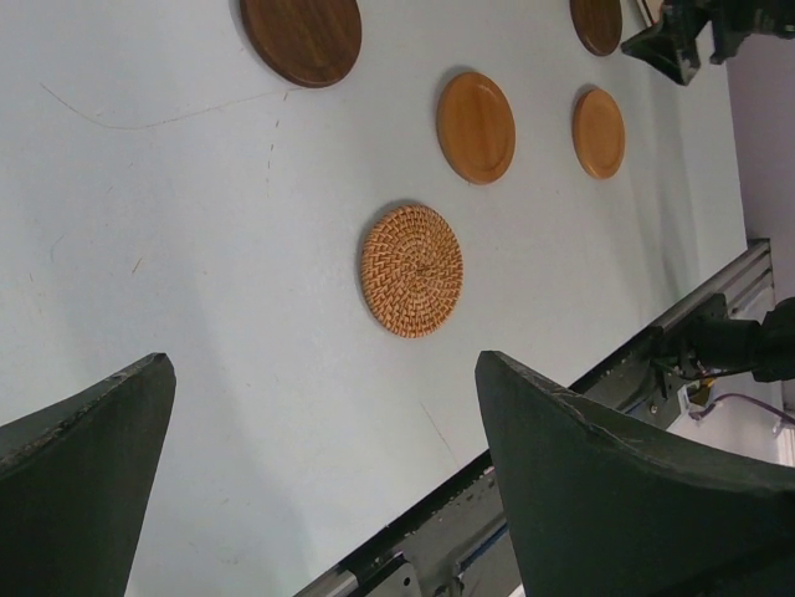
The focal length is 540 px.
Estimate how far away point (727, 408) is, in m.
0.750
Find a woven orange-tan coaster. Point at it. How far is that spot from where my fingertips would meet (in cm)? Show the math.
Where the fingertips would meet: at (322, 367), depth ≈ 14.9 cm
Woven orange-tan coaster: at (410, 255), depth ≈ 39.5 cm
Ahead = object depth − fingertip depth = 39.5 − 14.9 = 24.6 cm
Right of the fingertips ≈ 6.2 cm
Down from the fingertips ≈ -5.1 cm
Distance = √(ahead² + right² + down²) = √(24.6² + 6.2² + (-5.1)²) = 25.9 cm
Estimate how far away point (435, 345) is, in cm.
41.6
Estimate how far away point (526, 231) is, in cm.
48.0
